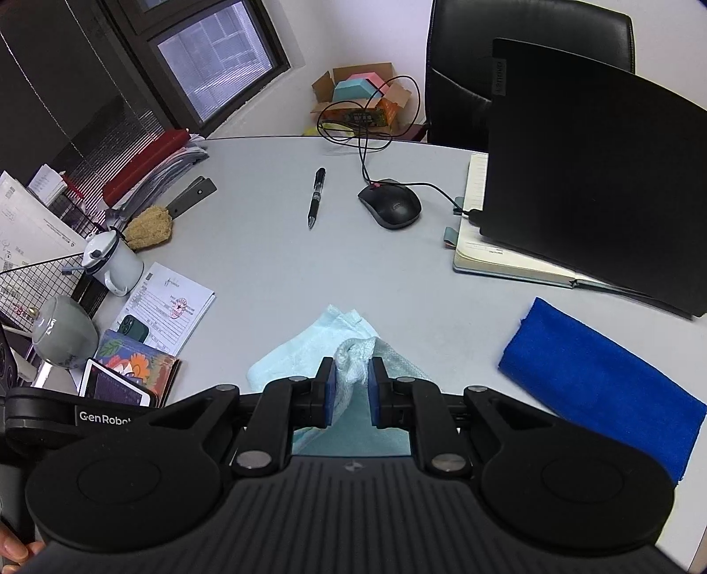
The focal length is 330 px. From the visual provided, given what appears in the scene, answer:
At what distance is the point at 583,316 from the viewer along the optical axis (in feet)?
0.947

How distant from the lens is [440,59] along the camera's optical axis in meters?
0.610

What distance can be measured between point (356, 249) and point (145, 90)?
1.118 meters

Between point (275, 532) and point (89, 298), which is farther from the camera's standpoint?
point (89, 298)

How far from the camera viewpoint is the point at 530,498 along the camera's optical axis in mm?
42

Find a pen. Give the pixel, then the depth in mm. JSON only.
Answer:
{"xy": [316, 197], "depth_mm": 503}

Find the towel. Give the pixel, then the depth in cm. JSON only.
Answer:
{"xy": [301, 358], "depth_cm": 35.7}

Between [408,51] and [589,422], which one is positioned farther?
[408,51]

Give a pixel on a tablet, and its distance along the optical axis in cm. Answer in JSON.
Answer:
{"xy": [117, 389], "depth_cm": 37.6}

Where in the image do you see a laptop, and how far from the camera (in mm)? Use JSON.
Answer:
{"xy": [592, 177], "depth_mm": 211}

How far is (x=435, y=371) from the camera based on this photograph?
311 mm

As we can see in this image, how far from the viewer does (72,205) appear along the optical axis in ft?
1.891

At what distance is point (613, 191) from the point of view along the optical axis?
0.207 m

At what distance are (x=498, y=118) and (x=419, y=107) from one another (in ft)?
5.186

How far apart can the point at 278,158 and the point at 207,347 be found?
1.341 feet

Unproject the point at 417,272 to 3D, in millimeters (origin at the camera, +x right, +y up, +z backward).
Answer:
(80, 17, -382)

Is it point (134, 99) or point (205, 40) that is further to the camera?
point (205, 40)

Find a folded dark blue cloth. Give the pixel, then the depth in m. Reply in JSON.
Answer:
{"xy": [606, 384], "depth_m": 0.228}

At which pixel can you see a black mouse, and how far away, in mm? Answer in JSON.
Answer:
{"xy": [391, 205], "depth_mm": 422}

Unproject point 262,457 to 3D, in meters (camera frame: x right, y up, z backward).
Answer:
(-0.017, -0.033, -0.057)

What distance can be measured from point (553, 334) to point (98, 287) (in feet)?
2.540

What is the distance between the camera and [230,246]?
1.678 ft

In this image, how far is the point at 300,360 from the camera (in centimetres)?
35.6
